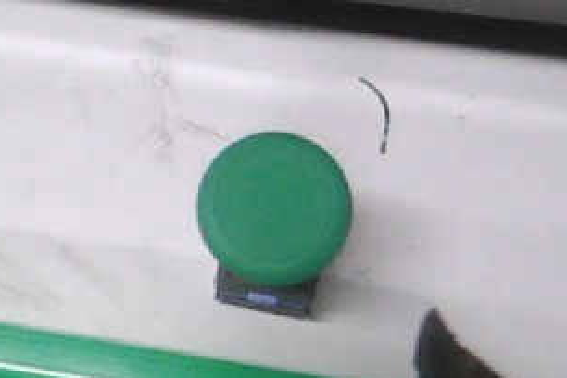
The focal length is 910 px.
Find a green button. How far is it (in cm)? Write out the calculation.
Location: (277, 201)
Endpoints: (275, 132), (275, 286)
Span in pixels = 286 - 132 = 154 px
Actual span ≈ 3.8 cm
Depth = focal length · actual span / span in pixels = 910 · 3.8 / 154 = 22.5 cm
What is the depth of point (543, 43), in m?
0.307
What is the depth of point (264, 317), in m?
0.284
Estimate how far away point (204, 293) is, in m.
0.288
